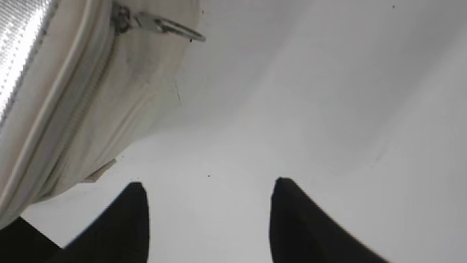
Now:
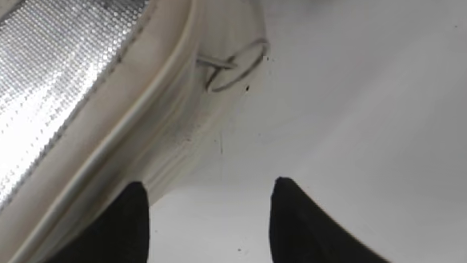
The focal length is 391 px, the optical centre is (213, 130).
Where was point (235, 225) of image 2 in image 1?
[202, 157]
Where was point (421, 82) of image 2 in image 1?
[327, 11]
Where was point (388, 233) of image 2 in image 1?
[321, 137]
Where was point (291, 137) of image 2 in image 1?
[235, 75]
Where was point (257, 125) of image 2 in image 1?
[206, 70]
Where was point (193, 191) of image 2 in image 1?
[163, 136]
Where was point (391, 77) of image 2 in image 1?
[304, 11]
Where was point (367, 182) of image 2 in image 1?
[299, 100]
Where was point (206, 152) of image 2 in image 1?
[167, 101]
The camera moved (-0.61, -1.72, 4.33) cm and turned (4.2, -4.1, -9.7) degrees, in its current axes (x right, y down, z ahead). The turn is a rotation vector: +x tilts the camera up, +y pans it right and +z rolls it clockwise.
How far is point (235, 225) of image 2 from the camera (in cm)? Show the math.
In image 1: (202, 157)
Lens distortion: small
With the camera's turn undone = (202, 157) rotated by (-4.2, 4.1, 9.7) degrees = (223, 186)
Disparity in y = 186 - 225 = -39 px
Pixels from centre = 186 - 130 = 56 px
Depth = (focal length * move down - pixels from centre * move ahead) / disparity = (391 * (-1.72) - 56 * 4.33) / (-39) = (-672.52 - 242.48) / (-39) = -915 / (-39) = 23.5 cm
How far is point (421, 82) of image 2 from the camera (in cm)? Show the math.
In image 1: (327, 11)
Lens distortion: small
With the camera's turn undone = (327, 11) rotated by (-4.2, 4.1, 9.7) degrees = (372, 62)
Disparity in x = 372 - 421 = -49 px
Pixels from centre = 372 - 213 = 159 px
Depth = (focal length * move right - pixels from centre * move ahead) / disparity = (391 * (-0.61) - 159 * 4.33) / (-49) = (-238.51 - 688.47) / (-49) = -926.98 / (-49) = 18.9 cm
